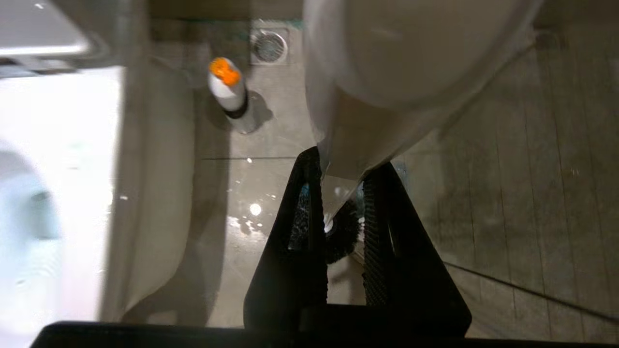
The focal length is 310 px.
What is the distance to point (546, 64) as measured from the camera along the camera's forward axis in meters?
0.822

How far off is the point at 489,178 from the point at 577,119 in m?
0.298

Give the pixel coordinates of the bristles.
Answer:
(341, 232)

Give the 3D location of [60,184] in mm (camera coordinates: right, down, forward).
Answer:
(-265, 13, 331)

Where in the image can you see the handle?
[358, 121]

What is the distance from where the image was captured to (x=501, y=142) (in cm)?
78.1

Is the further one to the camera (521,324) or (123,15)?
(521,324)

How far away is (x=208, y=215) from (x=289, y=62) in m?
0.434

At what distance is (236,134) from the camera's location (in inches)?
30.32

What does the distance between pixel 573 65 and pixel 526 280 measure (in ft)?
1.917

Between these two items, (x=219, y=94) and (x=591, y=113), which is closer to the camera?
(x=219, y=94)

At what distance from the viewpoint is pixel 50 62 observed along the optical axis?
0.314 m

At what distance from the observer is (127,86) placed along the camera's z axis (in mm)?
362

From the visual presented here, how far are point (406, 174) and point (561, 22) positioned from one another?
0.624 metres

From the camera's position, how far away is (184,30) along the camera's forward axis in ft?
2.676

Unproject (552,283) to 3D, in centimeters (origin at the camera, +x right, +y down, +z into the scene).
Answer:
(58.0, 26.5, 72.7)

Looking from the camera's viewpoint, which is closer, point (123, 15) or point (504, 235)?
point (123, 15)

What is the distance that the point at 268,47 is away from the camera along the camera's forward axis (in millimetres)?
805

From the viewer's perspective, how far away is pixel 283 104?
0.783 meters
